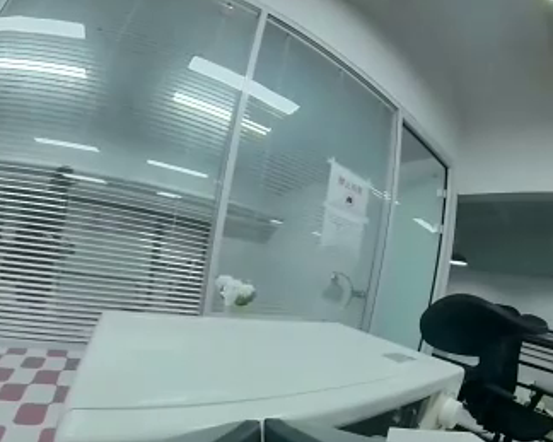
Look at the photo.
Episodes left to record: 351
### How far does the spot at <219, 362> lie from the point of view of this shot?
It's roughly 0.6 ft from the lens.

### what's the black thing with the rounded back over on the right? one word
Chair

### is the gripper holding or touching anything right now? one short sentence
No, it doesn't appear to be holding anything.

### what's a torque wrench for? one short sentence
It tightens a bolt or nut to a specific torque.

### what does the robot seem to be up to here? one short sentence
It seems to be facing a white boxy appliance, but the exact task isn't clear.

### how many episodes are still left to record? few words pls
351 episodes

